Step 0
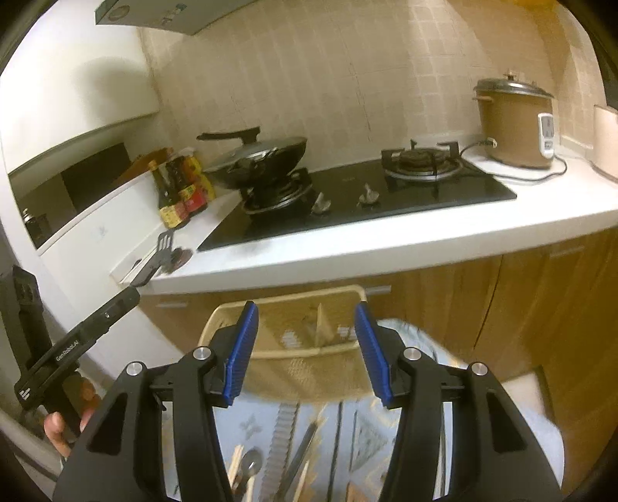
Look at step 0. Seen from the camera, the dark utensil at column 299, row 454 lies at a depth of 220 millimetres.
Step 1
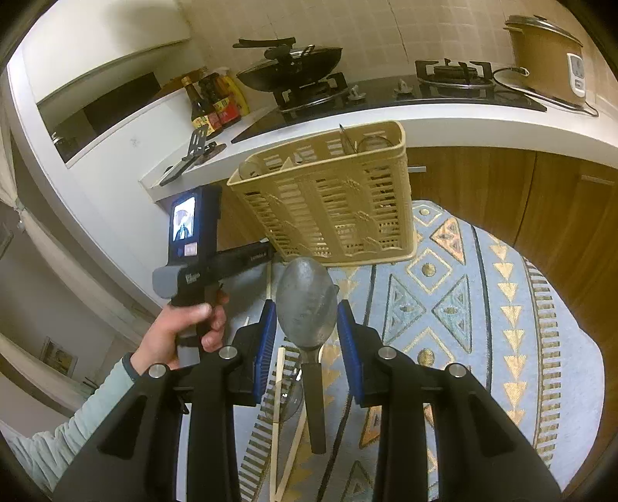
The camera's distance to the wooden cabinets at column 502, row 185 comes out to 318 millimetres.
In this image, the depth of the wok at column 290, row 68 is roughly 432 millimetres.
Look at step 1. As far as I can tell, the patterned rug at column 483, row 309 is 187 millimetres from the camera.
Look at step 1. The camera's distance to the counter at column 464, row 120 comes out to 256 millimetres.
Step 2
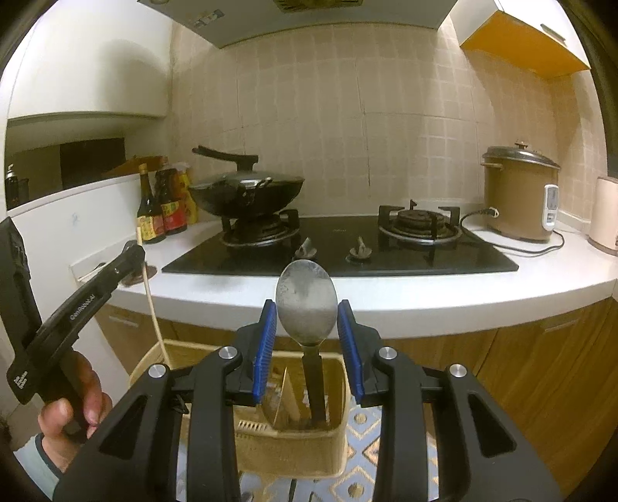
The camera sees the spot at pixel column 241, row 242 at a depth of 559 millimetres.
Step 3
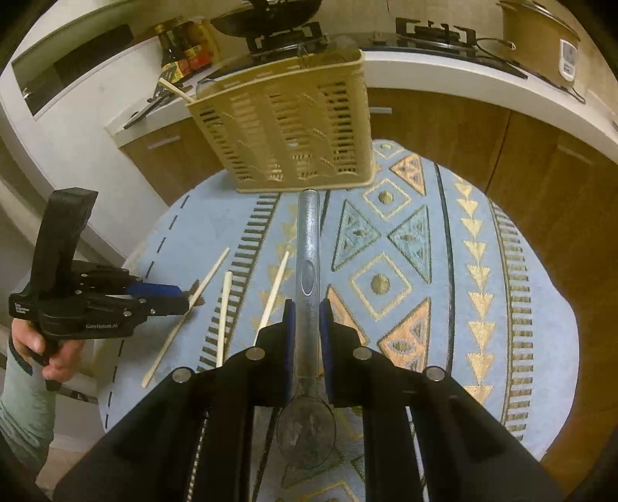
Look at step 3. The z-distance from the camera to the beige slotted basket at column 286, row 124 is 203 millimetres.
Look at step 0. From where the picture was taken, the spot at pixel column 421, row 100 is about 648 millimetres away.
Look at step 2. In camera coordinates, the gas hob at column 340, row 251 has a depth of 470 millimetres.
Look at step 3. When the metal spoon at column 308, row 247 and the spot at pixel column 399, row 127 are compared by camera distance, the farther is the spot at pixel column 399, row 127.
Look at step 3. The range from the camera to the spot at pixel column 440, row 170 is 248 millimetres.
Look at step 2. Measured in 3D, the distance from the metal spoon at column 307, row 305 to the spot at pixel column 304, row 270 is 19 millimetres.
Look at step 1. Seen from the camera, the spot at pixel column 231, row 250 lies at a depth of 251 millimetres.
